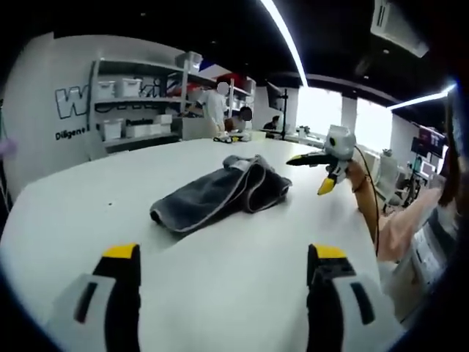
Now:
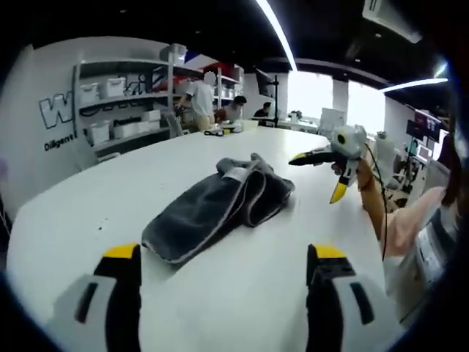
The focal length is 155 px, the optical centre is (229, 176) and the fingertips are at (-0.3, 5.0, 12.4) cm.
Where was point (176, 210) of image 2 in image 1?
[183, 193]
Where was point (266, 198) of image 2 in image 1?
[264, 188]
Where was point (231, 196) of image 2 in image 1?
[234, 182]
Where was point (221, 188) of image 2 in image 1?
[225, 176]
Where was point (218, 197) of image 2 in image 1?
[222, 182]
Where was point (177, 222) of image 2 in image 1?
[183, 201]
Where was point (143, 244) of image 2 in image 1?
[153, 212]
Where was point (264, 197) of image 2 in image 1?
[263, 187]
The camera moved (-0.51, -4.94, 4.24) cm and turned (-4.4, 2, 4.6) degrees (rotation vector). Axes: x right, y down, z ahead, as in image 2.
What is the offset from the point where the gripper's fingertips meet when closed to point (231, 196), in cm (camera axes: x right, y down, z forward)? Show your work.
In image 1: (234, 182)
Lens distortion: small
With the camera's turn undone = (234, 182) rotated by (4.4, -2, -4.6) degrees = (229, 170)
Parallax in y = 170 - 196 = -26 px
Pixels from centre = 170 - 176 = -6 px
Depth = (focal length × move down - pixels from centre × move ahead) / parallax = (155 × (-4.94) - (-6) × 4.24) / (-26) = (-765.7 - (-25.44)) / (-26) = -740.26 / (-26) = 28.5 cm
Right of the camera = (x - centre x) × depth / focal length = (231 - 229) × 28.5 / 155 = 0.4 cm
Down from the camera = (y - centre y) × depth / focal length = (196 - 176) × 28.5 / 155 = 3.7 cm
From the fingertips = (right, down, depth) - fingertips = (0.4, 3.7, 28.5) - (-0.3, 5.0, 12.4) = (0.7, -1.3, 16.1) cm
If I closed now, would that point be between the fingertips? no
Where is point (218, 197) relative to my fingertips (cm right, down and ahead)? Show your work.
In image 1: (222, 182)
Lens distortion: small
With the camera's turn undone = (222, 182) rotated by (4.4, -2, -4.6) degrees = (217, 171)
Parallax in y = 171 - 197 = -26 px
Pixels from centre = 171 - 176 = -5 px
Depth = (focal length × move down - pixels from centre × move ahead) / parallax = (155 × (-4.94) - (-5) × 4.24) / (-26) = (-765.7 - (-21.2)) / (-26) = -744.5 / (-26) = 28.6 cm
Right of the camera = (x - centre x) × depth / focal length = (218 - 229) × 28.6 / 155 = -2.0 cm
Down from the camera = (y - centre y) × depth / focal length = (197 - 176) × 28.6 / 155 = 3.9 cm
From the fingertips = (right, down, depth) - fingertips = (-2.0, 3.9, 28.6) - (-0.3, 5.0, 12.4) = (-1.7, -1.1, 16.2) cm
If I closed now, would that point be between the fingertips? no
